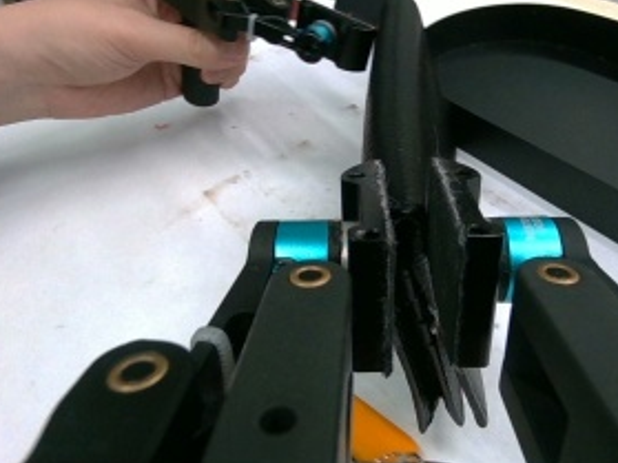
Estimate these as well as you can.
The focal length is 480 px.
I need the actual distance from the orange tag at (379, 428) to the case at (404, 85), not the on-screen one.
[1] 25.7 cm
[2] 13.6 cm
Answer:
2
Now find how far the surface at (464, 293) is from the surface at (302, 320).
[1] 14.0 cm
[2] 27.6 cm
[3] 3.6 cm
[4] 7.1 cm
Answer:
3
The surface at (464, 293) — depth?
[1] 23.5 cm
[2] 8.6 cm
[3] 5.3 cm
[4] 14.2 cm
Answer:
2
In this image, which is closer: the surface at (616, 207) or the orange tag at (379, 428)?
[1] the orange tag at (379, 428)
[2] the surface at (616, 207)
Answer:
1
